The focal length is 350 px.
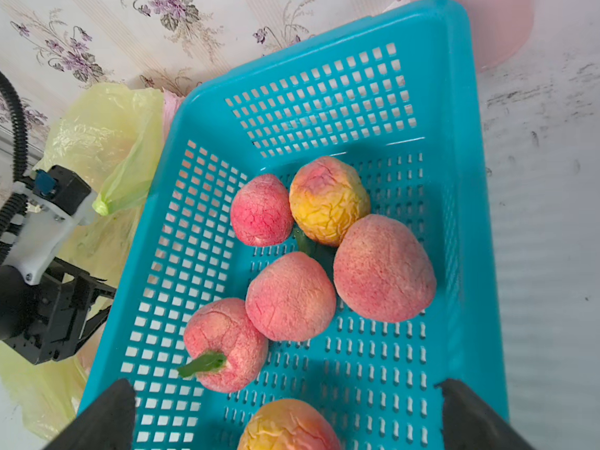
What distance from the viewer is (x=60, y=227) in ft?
0.830

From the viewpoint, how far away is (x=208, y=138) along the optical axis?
355 millimetres

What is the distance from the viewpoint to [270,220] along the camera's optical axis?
308mm

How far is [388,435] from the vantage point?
252mm

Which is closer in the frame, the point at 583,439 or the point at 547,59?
the point at 583,439

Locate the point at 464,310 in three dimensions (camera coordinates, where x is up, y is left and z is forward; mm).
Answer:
(-34, -72, 162)

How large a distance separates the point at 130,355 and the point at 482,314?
24.8cm

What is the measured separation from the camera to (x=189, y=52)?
1.673ft

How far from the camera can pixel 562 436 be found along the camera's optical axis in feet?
0.696

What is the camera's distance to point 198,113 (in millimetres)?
345

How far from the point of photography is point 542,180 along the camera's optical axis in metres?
0.265

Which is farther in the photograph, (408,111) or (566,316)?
(408,111)

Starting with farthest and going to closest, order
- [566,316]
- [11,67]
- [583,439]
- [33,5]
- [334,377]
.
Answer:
[11,67]
[33,5]
[334,377]
[566,316]
[583,439]

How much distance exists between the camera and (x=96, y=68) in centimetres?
54.1

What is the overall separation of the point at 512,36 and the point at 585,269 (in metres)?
0.182

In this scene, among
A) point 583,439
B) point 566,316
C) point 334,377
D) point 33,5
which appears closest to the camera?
point 583,439

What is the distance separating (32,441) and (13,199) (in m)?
0.332

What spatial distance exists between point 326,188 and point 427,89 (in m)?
0.111

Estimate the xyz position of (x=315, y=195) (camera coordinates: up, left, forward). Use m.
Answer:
(0.022, -0.011, 0.277)

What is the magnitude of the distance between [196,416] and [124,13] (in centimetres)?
48.2

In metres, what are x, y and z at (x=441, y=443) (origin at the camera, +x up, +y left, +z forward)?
(-0.126, -0.088, 0.235)

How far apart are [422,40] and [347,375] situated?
9.38 inches

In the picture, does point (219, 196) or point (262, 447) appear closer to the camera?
point (262, 447)
